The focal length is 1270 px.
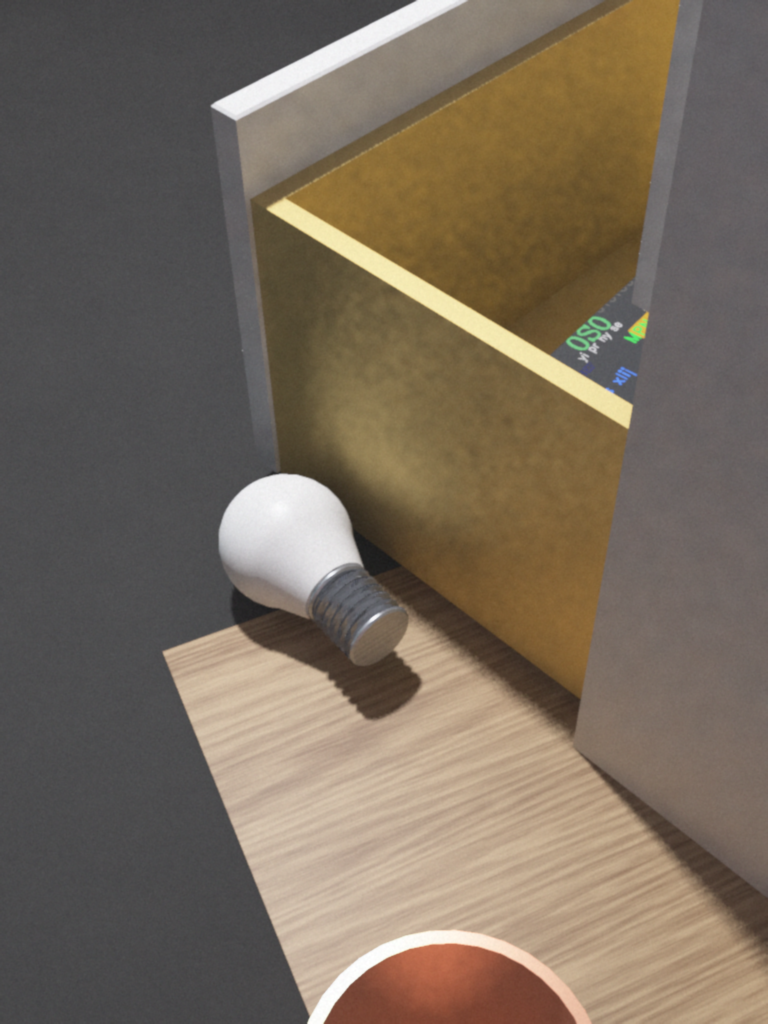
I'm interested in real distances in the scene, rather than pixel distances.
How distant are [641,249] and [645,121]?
0.284m

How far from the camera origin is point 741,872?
1.301 feet

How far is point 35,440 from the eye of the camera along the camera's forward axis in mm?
535

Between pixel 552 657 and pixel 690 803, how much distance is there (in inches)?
2.65

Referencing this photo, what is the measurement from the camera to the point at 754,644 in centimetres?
33.0

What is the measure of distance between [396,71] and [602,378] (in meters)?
0.135

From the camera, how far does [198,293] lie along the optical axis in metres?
0.599

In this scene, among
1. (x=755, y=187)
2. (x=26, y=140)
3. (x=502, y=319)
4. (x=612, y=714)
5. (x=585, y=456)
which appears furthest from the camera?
(x=26, y=140)

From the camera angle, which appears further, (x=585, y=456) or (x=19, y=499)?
(x=19, y=499)

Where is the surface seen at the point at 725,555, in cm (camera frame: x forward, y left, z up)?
(31.9, -8.5, -1.1)

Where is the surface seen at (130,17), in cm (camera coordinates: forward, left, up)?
(77.9, 15.5, 30.3)

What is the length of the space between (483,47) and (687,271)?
0.713 ft

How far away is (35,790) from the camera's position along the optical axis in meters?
0.424

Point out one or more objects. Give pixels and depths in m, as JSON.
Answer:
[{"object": "bulb", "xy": [308, 564], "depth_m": 0.436}]

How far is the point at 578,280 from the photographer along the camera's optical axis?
583 millimetres

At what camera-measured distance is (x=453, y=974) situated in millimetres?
308

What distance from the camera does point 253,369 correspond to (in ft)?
1.547

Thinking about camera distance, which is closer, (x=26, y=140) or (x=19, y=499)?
(x=19, y=499)
